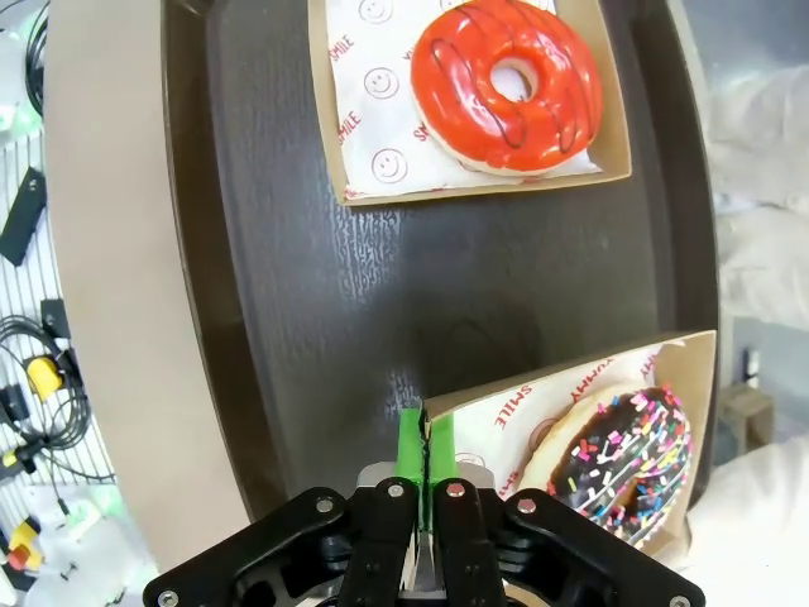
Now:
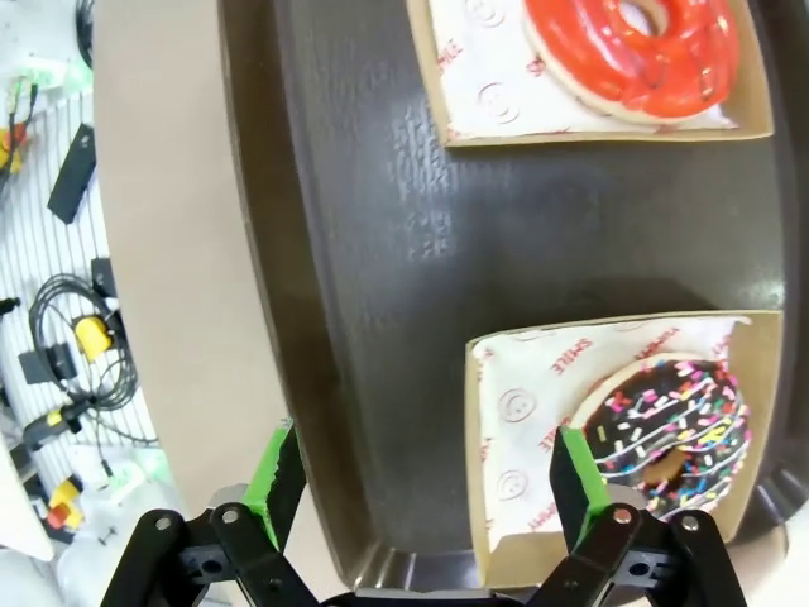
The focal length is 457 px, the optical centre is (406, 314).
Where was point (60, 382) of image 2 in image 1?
[13, 423]
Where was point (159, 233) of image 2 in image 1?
[108, 275]
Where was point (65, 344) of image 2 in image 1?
[17, 385]
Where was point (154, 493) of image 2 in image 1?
[111, 529]
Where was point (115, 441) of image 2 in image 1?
[69, 480]
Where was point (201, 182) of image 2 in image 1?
[146, 227]
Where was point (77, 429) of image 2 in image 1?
[32, 469]
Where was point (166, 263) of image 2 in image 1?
[114, 303]
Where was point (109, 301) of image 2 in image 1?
[59, 341]
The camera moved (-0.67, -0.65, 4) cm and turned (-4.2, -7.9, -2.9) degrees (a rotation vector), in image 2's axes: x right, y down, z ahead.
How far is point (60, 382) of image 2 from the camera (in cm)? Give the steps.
In image 1: (13, 423)
Lens distortion: too large to triangulate
Estimated depth ≈ 61.1 cm
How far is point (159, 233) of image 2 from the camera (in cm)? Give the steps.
In image 1: (108, 275)
Lens distortion: too large to triangulate
Estimated depth ≈ 41.6 cm
